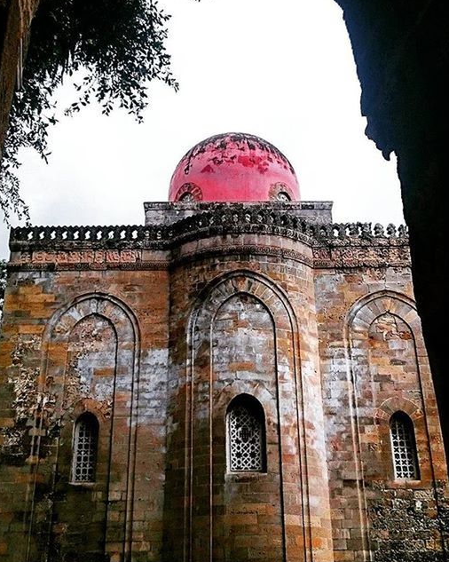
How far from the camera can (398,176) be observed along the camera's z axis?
2.92 m

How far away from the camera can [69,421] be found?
13672 mm

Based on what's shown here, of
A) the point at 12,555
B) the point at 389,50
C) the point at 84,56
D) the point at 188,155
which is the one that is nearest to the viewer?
the point at 389,50

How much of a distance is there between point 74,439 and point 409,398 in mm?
6876

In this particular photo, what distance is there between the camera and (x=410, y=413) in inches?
537

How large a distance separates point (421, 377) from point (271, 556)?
189 inches

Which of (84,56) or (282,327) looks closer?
(84,56)

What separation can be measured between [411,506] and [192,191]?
36.0ft

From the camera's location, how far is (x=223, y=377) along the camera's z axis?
43.0 ft

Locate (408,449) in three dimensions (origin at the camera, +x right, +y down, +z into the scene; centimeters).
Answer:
(367, 336, 1353)

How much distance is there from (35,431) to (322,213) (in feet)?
31.7

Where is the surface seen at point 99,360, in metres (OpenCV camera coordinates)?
(-2.66, 1.70, 14.17)

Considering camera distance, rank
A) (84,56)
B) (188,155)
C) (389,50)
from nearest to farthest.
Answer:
1. (389,50)
2. (84,56)
3. (188,155)

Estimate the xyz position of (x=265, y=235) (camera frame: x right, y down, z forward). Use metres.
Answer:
(0.89, -0.97, 14.25)

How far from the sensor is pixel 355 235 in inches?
596

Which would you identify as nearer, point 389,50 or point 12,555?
point 389,50

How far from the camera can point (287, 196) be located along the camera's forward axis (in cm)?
2006

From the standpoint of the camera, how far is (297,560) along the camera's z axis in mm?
11747

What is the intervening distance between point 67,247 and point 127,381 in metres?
3.48

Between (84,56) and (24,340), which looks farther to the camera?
(24,340)

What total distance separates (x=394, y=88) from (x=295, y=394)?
34.9 ft

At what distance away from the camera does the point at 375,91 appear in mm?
3099

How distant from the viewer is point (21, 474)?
13232 millimetres
